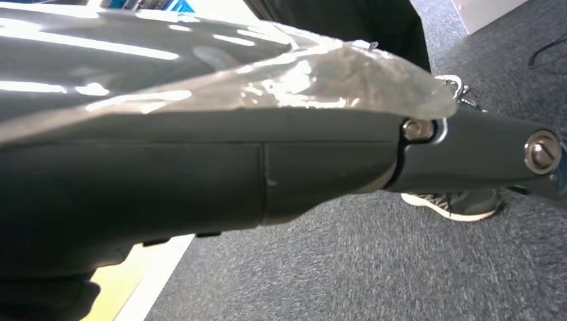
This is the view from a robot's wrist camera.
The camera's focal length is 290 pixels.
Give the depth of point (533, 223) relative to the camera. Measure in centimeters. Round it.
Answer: 57 centimeters
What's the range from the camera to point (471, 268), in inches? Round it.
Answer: 23 inches
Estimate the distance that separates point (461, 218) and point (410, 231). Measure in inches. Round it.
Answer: 5 inches
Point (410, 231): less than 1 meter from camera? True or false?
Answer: true
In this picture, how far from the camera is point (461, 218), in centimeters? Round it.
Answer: 65 centimeters
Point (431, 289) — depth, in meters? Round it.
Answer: 0.60 meters
